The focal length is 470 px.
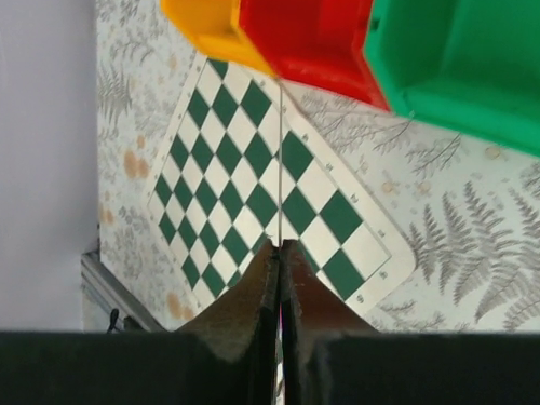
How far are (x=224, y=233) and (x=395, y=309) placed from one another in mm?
233

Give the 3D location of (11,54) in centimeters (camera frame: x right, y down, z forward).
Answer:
(-40.7, -23.3, 73.4)

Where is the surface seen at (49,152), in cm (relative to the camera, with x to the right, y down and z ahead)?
(-38.9, -8.8, 83.0)

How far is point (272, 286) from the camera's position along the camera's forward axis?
102 millimetres

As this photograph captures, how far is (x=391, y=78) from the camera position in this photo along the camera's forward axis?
0.28 meters

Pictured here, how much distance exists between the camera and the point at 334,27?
370 millimetres

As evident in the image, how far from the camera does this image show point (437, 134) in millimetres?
328

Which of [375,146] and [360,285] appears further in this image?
[360,285]

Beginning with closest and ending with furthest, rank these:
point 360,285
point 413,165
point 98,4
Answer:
point 413,165 → point 360,285 → point 98,4

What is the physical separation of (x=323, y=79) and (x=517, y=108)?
0.14 metres

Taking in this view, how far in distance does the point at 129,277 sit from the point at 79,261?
8.79 inches

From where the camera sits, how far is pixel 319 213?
430 millimetres

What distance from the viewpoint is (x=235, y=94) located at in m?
0.49

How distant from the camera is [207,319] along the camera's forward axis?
3.36 inches

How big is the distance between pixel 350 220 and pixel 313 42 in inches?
6.04

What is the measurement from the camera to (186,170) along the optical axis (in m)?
0.59

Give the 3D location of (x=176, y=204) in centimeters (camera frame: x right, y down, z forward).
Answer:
(-12.3, 0.2, 62.2)

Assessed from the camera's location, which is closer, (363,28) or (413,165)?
(363,28)

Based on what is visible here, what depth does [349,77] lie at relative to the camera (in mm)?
323

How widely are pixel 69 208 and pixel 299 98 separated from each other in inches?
24.86

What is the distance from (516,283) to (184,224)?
1.361 feet

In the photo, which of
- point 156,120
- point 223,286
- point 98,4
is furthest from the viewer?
point 98,4

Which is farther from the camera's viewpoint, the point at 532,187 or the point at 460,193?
the point at 460,193
